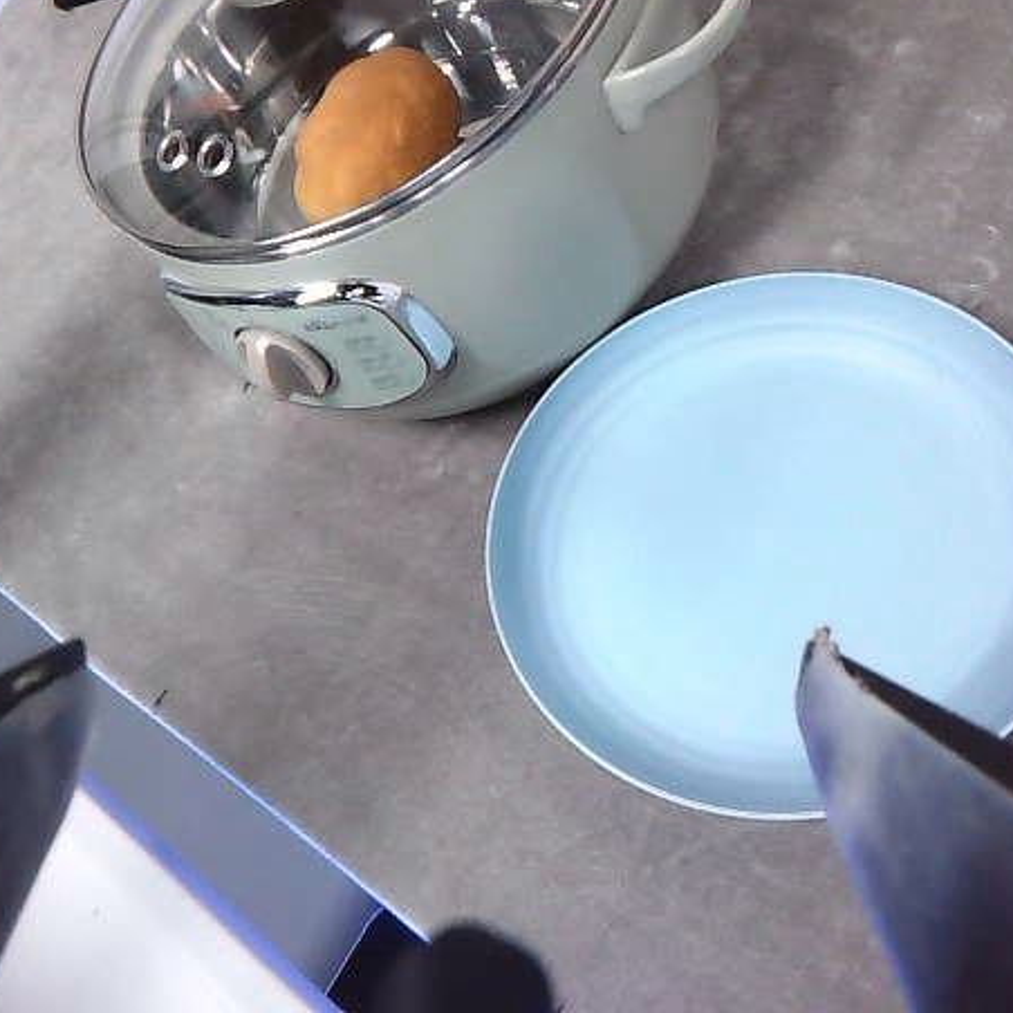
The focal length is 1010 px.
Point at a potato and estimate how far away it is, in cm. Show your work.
Location: (373, 128)
Endpoints: (294, 165), (451, 87)
Size in the image = √((451 − 294)² + (165 − 87)²) = 175 px
Physical size ≈ 7.2 cm
Distance from the camera = focal length × physical size / size in the image = 1010 × 7.2 / 175 = 41.6 cm
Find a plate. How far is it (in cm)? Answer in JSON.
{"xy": [792, 534], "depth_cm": 36.2}
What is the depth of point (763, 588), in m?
0.357
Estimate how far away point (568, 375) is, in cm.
40.5
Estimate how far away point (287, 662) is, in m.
0.432
